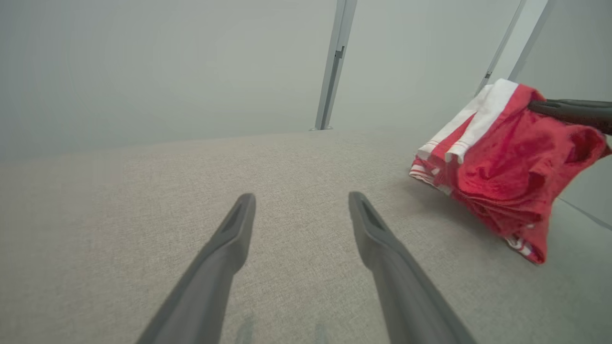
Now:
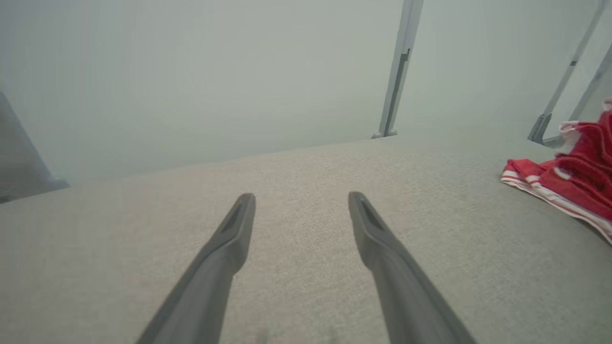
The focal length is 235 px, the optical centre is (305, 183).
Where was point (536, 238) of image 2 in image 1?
[433, 229]
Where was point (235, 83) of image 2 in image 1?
[151, 62]
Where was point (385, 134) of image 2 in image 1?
[322, 128]
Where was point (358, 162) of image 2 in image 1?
[276, 153]
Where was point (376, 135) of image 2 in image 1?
[313, 129]
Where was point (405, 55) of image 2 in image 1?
[340, 52]
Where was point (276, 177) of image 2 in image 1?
[176, 167]
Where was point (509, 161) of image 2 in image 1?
[417, 156]
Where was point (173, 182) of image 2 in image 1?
[42, 170]
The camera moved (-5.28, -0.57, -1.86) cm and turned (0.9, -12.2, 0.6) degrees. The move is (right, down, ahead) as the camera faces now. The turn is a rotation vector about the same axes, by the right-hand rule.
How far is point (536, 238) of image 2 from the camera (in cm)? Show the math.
In image 1: (433, 229)
Lens distortion: too large to triangulate
Depth ≈ 24.0 cm
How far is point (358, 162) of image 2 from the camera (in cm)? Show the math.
In image 1: (276, 153)
Lens distortion: small
With the camera's turn undone = (276, 153) rotated by (-0.9, 12.2, -0.6) degrees = (326, 157)
Disparity in x = 326 - 358 = -32 px
Pixels from centre = 326 - 305 = 21 px
Depth = (focal length · move right - pixels from centre · move ahead) / disparity = (235 · (-5.28) - 21 · (-1.86)) / (-32) = (-1240.8 - (-39.06)) / (-32) = -1201.74 / (-32) = 37.6 cm
